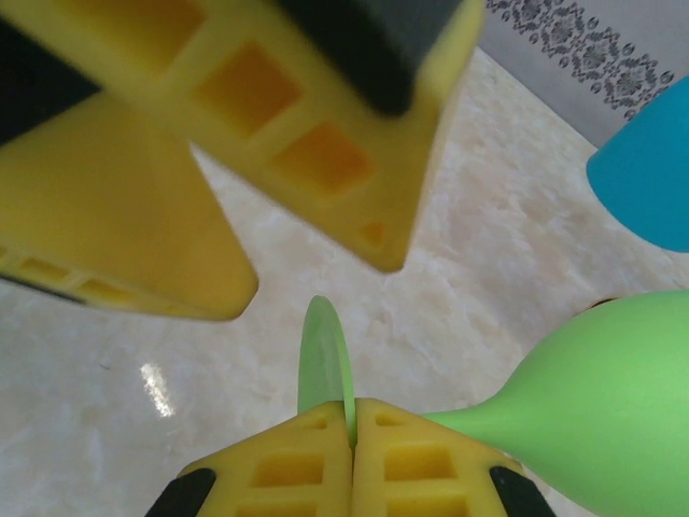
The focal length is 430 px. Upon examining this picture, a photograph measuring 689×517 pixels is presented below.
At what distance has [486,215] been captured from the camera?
43.4 cm

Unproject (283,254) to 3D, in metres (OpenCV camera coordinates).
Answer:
(-0.049, -0.007, 0.343)

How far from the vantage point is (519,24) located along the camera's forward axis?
24.87 inches

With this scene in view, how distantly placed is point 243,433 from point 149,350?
3.22 inches

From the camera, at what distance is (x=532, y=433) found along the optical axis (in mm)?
116

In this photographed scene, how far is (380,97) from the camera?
0.127 ft

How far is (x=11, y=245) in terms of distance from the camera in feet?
0.24

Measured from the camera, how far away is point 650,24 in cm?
51.4

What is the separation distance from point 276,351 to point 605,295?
0.33 m

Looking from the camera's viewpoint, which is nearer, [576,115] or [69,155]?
[69,155]

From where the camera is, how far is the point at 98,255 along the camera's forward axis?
8.0cm

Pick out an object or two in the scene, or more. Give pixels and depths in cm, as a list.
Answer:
- thin foot disc (322,355): 11.6 cm

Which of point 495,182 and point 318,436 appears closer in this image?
point 318,436

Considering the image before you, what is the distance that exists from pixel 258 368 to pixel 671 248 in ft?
0.86

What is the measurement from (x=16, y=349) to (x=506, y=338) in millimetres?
349

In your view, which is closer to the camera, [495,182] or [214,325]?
[214,325]

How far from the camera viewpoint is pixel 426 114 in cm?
4.0

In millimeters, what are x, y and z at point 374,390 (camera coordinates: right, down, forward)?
(21, 90, 299)
